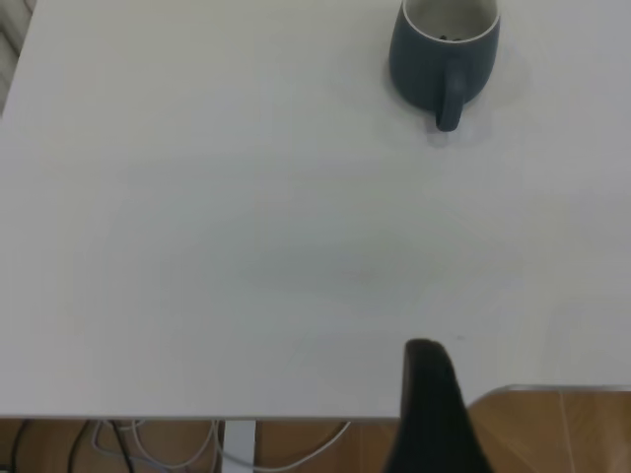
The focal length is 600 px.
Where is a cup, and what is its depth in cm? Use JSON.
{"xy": [444, 46], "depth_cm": 48.9}
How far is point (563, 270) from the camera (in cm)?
49.5
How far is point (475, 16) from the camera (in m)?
0.54
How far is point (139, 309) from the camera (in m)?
0.49
